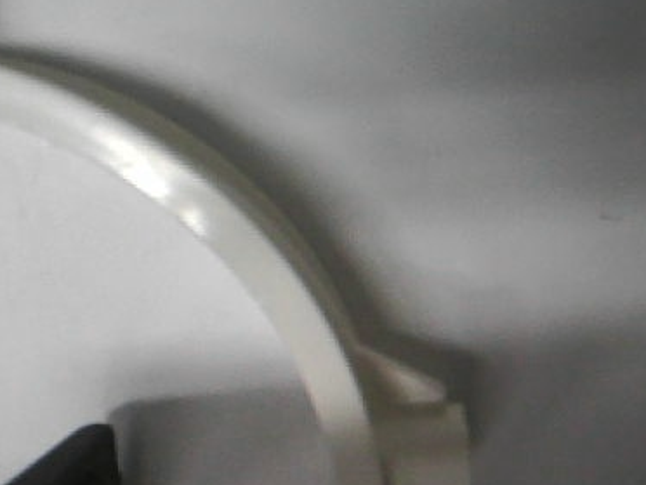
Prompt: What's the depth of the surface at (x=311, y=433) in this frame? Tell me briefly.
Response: The surface at (x=311, y=433) is at a depth of 13.4 cm.

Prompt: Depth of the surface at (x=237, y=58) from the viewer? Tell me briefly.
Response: The camera is separated from the surface at (x=237, y=58) by 12.5 cm.

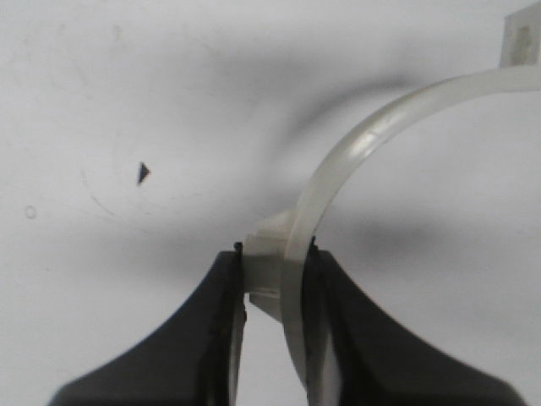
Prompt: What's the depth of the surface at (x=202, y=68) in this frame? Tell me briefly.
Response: The surface at (x=202, y=68) is at a depth of 17.3 cm.

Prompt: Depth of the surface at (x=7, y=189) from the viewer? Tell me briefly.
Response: The camera is separated from the surface at (x=7, y=189) by 17.9 cm.

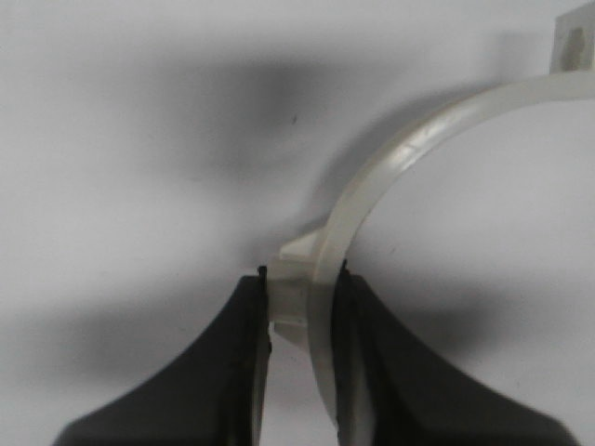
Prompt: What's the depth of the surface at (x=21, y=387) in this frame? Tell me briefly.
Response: The surface at (x=21, y=387) is at a depth of 13.3 cm.

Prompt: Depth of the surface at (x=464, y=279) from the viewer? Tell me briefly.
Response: The camera is separated from the surface at (x=464, y=279) by 15.3 cm.

